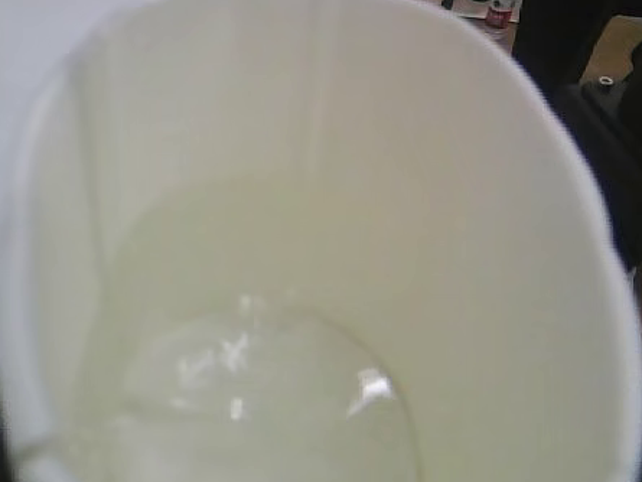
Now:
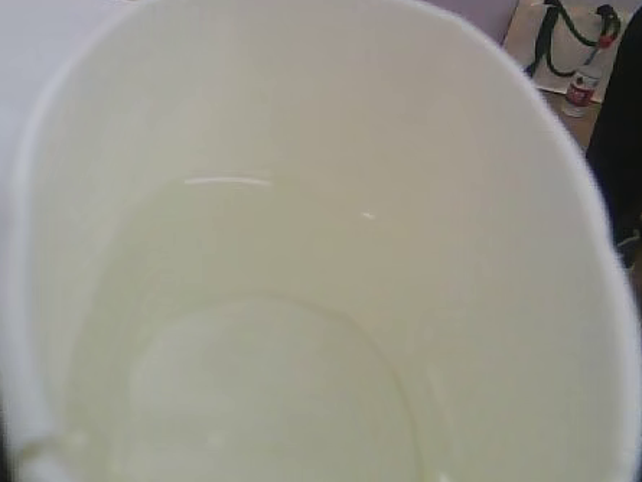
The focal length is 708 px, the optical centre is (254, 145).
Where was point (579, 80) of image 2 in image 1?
[496, 2]
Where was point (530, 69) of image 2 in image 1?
[449, 0]
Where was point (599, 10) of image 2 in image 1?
out of view
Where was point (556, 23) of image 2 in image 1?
out of view
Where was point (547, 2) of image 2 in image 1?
out of view
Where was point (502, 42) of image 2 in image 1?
out of view
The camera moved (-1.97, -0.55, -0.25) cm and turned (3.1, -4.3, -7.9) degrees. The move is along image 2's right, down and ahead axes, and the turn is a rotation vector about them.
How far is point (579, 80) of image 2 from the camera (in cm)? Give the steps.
In image 1: (496, 2)
Lens distortion: small
With the camera's turn undone = (496, 2) rotated by (-3.1, 4.3, 7.9) degrees = (570, 77)
Parallax in x = 570 − 579 = -9 px, too small to triangulate
Depth ≈ 187.5 cm
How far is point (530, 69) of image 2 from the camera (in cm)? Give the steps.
In image 1: (449, 0)
Lens distortion: small
With the camera's turn undone = (449, 0) rotated by (-3.1, 4.3, 7.9) degrees = (521, 69)
Parallax in x = 521 − 530 = -9 px, too small to triangulate
Depth ≈ 190.6 cm
